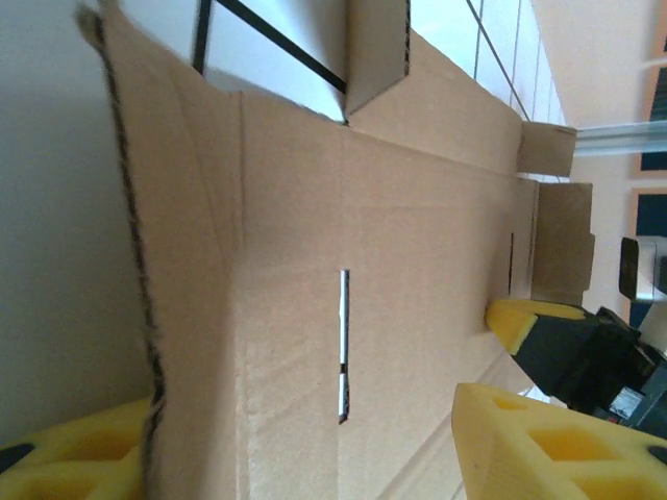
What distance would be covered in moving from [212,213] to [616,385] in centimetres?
27.7

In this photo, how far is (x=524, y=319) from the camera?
0.283m

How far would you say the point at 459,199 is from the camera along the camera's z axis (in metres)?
0.249

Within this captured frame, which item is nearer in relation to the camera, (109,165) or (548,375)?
(109,165)

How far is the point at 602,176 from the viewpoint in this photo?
0.781 meters

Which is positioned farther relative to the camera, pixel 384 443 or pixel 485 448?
pixel 384 443

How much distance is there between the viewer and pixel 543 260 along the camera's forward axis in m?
0.418

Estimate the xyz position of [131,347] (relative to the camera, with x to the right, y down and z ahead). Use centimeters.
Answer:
(-4.2, 2.0, 8.6)

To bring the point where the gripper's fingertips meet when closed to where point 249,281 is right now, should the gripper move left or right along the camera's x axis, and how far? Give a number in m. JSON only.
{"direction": "left", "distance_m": 0.024}

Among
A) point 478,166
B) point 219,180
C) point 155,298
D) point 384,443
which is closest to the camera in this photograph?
point 155,298

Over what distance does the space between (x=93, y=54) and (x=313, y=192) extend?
71mm

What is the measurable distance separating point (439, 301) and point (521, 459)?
0.175m

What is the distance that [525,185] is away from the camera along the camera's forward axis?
0.396 metres

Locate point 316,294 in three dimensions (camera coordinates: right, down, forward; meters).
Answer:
(-0.005, 0.014, 0.138)

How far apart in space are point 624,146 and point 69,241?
91.9 cm

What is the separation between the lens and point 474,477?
81mm

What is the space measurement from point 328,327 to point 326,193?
47 mm

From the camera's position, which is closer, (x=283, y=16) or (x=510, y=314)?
(x=283, y=16)

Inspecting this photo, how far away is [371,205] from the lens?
0.541 feet

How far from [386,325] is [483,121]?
0.172 metres

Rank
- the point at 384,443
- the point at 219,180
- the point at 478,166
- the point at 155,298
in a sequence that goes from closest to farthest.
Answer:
the point at 155,298 < the point at 219,180 < the point at 384,443 < the point at 478,166

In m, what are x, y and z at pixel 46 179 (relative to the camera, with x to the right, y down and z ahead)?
(-0.050, -0.013, 0.071)

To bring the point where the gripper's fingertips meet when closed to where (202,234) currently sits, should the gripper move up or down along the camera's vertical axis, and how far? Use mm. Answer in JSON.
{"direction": "up", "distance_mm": 38}

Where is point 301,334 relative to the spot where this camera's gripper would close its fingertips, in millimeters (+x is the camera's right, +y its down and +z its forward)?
(-11, -8, 39)

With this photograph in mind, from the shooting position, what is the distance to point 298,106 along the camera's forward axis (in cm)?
12.4

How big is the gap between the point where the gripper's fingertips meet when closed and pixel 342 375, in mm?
64

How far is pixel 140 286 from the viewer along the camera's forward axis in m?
0.086
